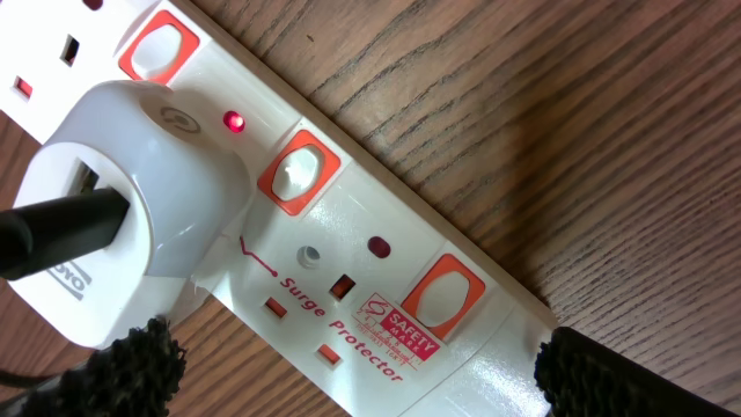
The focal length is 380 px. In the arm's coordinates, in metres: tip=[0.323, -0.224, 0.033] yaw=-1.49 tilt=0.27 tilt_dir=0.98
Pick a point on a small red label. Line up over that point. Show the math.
Small red label: pixel (400, 328)
Going straight down, the gripper lands at: (377, 313)
Gap right in the picture: about 0.006 m
Gap up in the picture: about -0.004 m
Picture right, in the arm's axes = (cos(yaw), sin(yaw)) = (cos(-1.49), sin(-1.49)) = (0.081, -0.997)
Picture up, in the arm's axes = (-sin(yaw), cos(yaw)) = (0.997, 0.081)
Move = gap right * picture right + gap up * picture up = 0.006 * (0.081, -0.997) + (-0.004) * (0.997, 0.081) = (-0.004, -0.006) m
Target = tip + move = (0.323, -0.224) + (-0.004, -0.006) = (0.319, -0.230) m
Distance to move = sqrt((-0.004)^2 + (-0.006)^2) = 0.007 m
Lined up before moving (within 0.02 m)? 0.007 < 0.02, so yes
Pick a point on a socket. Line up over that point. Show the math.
Socket: pixel (349, 278)
Going straight down, the gripper lands at: (377, 313)
Gap right in the picture: about -0.009 m
Gap up in the picture: about 0.010 m
Picture right, in the arm's axes = (cos(yaw), sin(yaw)) = (cos(-1.49), sin(-1.49)) = (0.081, -0.997)
Picture up, in the arm's axes = (-sin(yaw), cos(yaw)) = (0.997, 0.081)
Move = gap right * picture right + gap up * picture up = -0.009 * (0.081, -0.997) + 0.010 * (0.997, 0.081) = (0.009, 0.010) m
Target = tip + move = (0.323, -0.224) + (0.009, 0.010) = (0.332, -0.214) m
Distance to move = sqrt(0.009^2 + 0.010^2) = 0.013 m
Lined up before moving (within 0.02 m)? 0.013 < 0.02, so yes
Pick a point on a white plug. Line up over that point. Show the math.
White plug: pixel (140, 220)
Going straight down, the gripper lands at: (377, 313)
Gap right in the picture: about -0.046 m
Gap up in the picture: about 0.034 m
Picture right, in the arm's axes = (cos(yaw), sin(yaw)) = (cos(-1.49), sin(-1.49)) = (0.081, -0.997)
Picture up, in the arm's axes = (-sin(yaw), cos(yaw)) = (0.997, 0.081)
Move = gap right * picture right + gap up * picture up = -0.046 * (0.081, -0.997) + 0.034 * (0.997, 0.081) = (0.030, 0.049) m
Target = tip + move = (0.323, -0.224) + (0.030, 0.049) = (0.353, -0.175) m
Distance to move = sqrt(0.030^2 + 0.049^2) = 0.057 m
Lined up before moving (within 0.02 m)? 0.057 >= 0.02, so no
